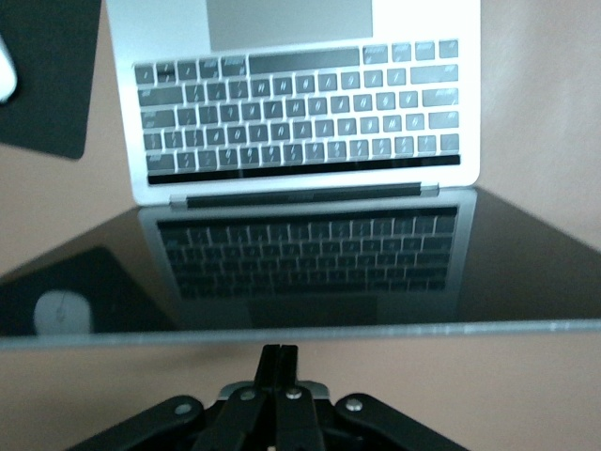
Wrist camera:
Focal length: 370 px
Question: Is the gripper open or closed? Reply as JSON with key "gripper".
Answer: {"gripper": "closed"}

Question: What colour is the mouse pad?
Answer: Black or very dark grey

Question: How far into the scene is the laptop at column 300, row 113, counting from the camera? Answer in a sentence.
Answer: The camera is separated from the laptop at column 300, row 113 by 304 mm.

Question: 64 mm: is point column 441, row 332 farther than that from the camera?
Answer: yes

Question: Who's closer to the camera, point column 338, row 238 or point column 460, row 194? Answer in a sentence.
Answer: Of point column 338, row 238 and point column 460, row 194, the one in front from the camera's view is point column 338, row 238.

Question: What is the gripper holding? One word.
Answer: Nothing

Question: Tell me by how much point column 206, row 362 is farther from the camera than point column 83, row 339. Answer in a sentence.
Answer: The range offset of point column 206, row 362 beyond point column 83, row 339 is 212 mm.

